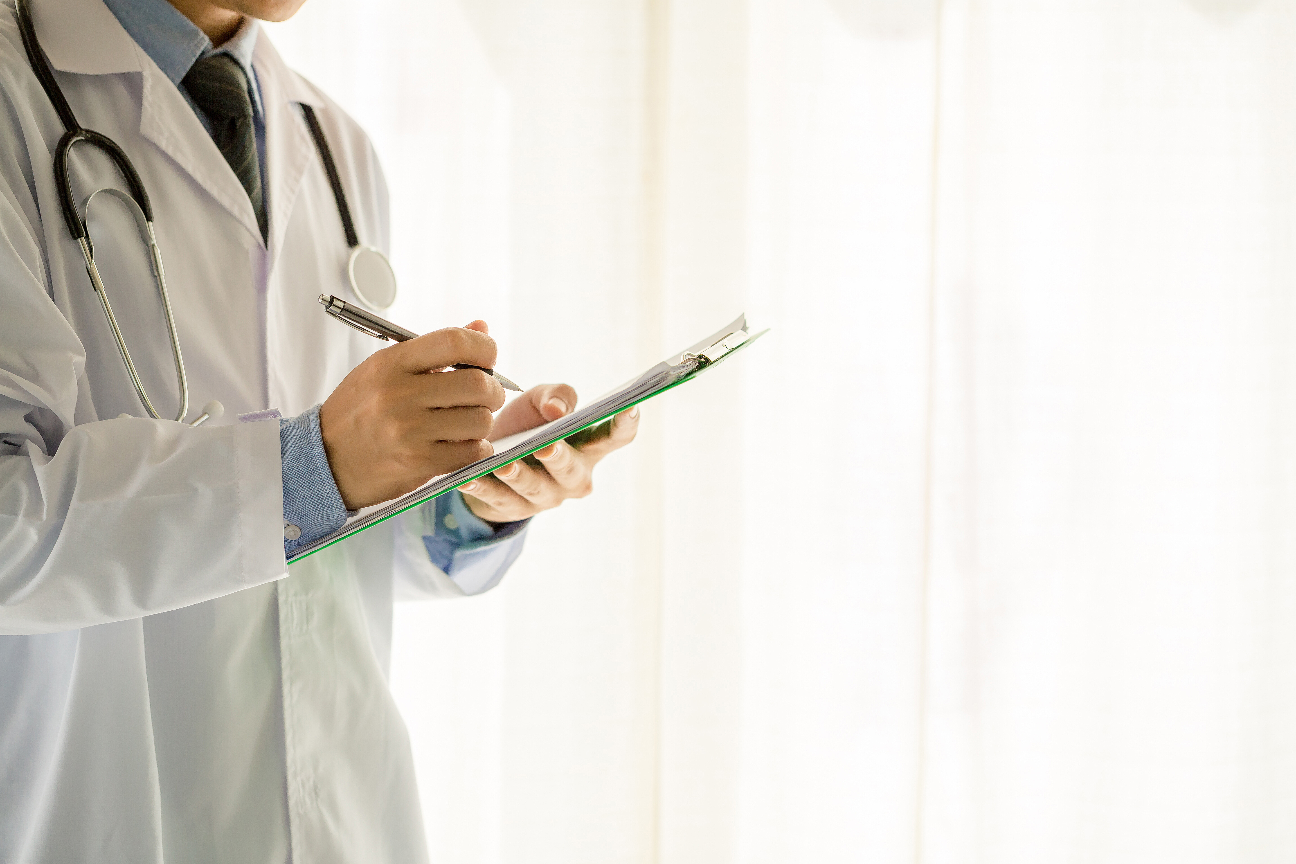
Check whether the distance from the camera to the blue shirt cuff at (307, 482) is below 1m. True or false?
True
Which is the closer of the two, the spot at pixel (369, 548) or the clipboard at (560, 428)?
clipboard at (560, 428)
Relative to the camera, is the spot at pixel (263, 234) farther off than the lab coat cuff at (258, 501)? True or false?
True
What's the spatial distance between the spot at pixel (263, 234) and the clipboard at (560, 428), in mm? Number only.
345
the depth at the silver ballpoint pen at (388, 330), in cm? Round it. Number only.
64
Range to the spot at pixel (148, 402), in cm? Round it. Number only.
65
